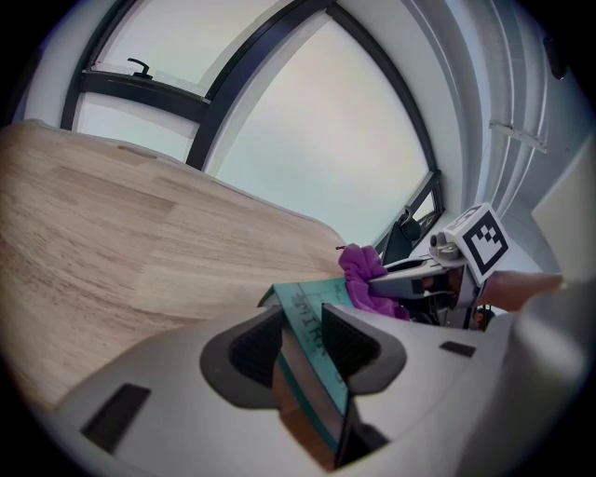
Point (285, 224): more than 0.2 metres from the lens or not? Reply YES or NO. YES.
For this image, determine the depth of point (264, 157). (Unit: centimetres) 64.1
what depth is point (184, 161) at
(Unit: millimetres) 474
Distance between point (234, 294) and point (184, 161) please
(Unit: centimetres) 69.1
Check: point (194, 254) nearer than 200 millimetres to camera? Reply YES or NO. YES.
